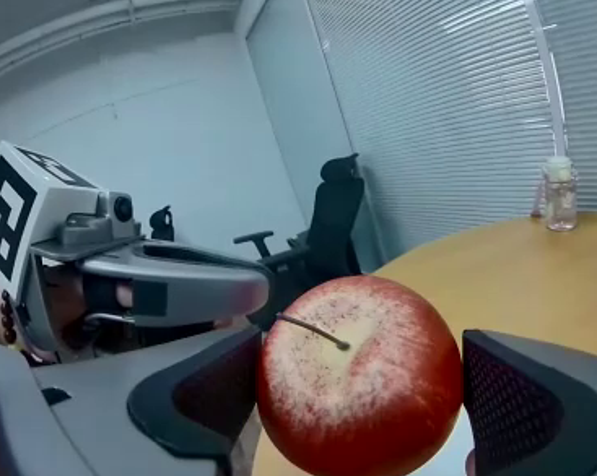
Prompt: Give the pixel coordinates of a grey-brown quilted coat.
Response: No grey-brown quilted coat in view, so I can't say.

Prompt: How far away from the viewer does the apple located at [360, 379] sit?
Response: That's 6.1 cm.

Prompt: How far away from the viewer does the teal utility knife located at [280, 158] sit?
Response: I can't spot any teal utility knife.

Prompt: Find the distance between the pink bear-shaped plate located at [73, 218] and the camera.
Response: I can't spot any pink bear-shaped plate.

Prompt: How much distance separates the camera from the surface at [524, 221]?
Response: 48.9 cm.

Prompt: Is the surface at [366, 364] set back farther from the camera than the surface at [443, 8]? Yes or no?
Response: no

